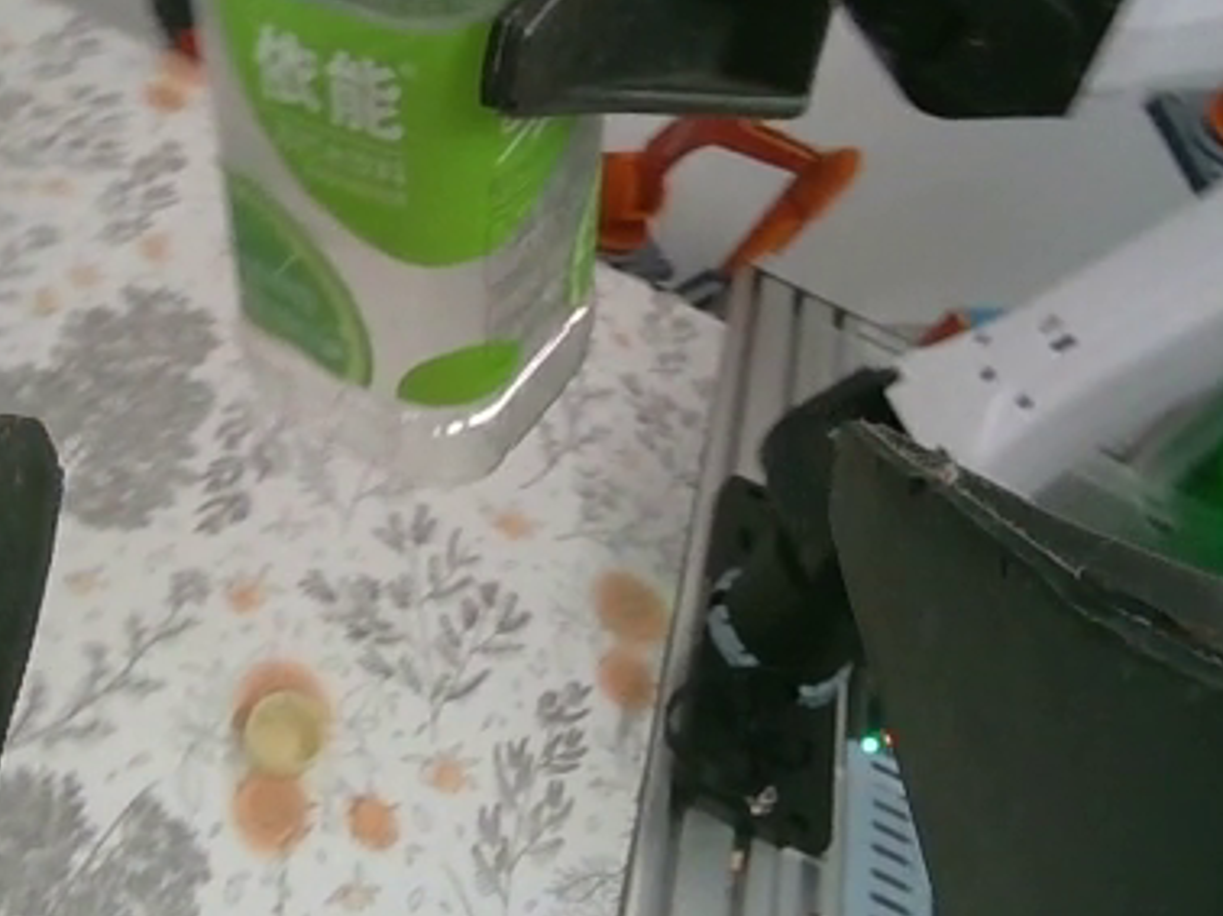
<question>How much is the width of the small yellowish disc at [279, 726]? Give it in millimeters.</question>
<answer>Roughly 33 mm</answer>
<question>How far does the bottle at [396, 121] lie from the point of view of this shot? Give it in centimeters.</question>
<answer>Roughly 18.0 cm</answer>
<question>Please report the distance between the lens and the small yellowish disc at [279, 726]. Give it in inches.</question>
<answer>Roughly 19.2 in</answer>
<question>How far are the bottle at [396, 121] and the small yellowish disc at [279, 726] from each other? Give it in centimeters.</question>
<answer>Roughly 36.6 cm</answer>
